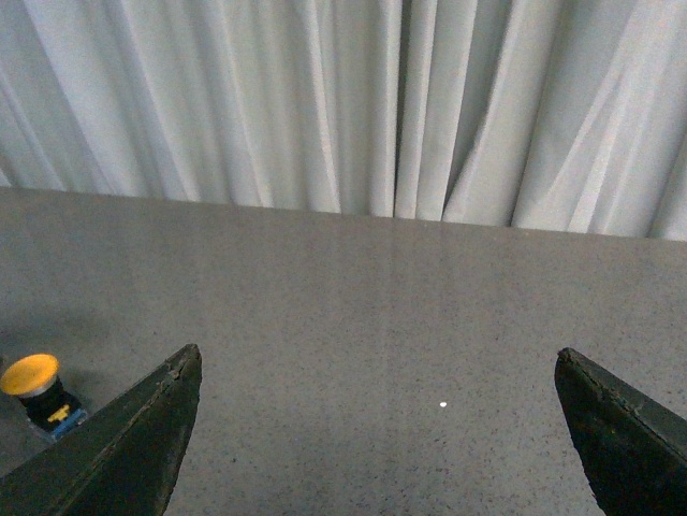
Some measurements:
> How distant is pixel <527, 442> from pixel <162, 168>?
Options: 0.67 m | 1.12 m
0.67 m
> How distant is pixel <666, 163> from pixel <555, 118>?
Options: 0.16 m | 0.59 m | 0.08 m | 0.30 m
0.16 m
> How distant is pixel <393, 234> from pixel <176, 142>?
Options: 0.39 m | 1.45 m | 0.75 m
0.39 m
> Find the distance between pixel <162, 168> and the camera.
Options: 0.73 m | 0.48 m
0.73 m
